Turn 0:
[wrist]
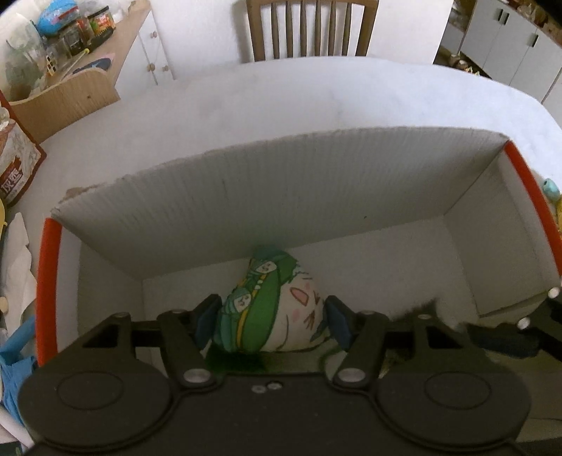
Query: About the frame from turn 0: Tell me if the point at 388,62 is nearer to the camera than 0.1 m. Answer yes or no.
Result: no
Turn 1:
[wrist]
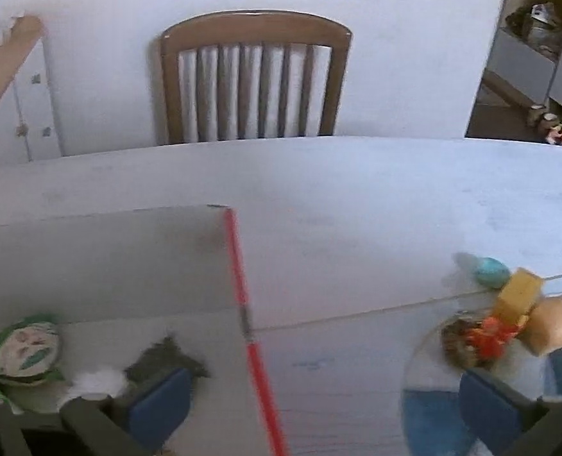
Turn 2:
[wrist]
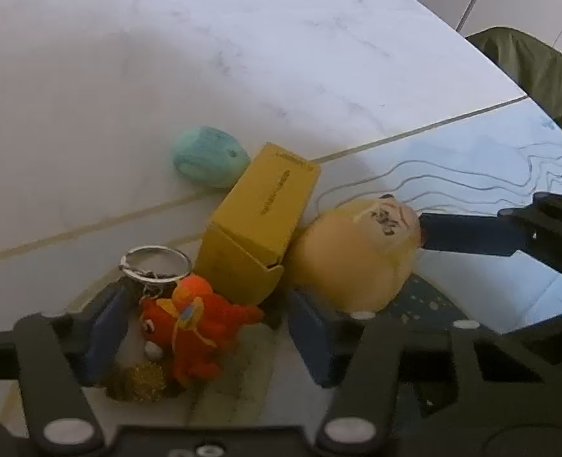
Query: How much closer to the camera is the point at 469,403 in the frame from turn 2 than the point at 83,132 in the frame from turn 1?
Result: 1.120 m
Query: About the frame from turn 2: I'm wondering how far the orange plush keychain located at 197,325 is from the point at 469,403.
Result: 0.106 m
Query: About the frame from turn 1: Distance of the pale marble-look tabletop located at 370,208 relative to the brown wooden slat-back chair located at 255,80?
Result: 0.735 m
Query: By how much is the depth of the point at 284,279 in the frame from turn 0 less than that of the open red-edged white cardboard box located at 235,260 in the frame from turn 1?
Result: 0.168 m
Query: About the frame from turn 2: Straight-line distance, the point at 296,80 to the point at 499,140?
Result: 0.182 m
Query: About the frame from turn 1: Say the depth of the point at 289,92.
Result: 1.191 m
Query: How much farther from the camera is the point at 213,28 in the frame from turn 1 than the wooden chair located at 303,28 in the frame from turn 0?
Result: 0.350 m
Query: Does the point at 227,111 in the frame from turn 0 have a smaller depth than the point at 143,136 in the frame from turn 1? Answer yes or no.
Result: yes
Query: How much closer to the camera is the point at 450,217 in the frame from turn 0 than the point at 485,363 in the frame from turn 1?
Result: 0.143 m
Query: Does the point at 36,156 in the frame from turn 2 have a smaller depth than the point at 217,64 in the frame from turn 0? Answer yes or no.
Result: yes
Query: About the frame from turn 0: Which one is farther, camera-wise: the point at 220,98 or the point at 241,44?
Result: the point at 241,44
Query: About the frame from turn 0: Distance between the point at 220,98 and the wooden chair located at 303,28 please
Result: 0.665 m
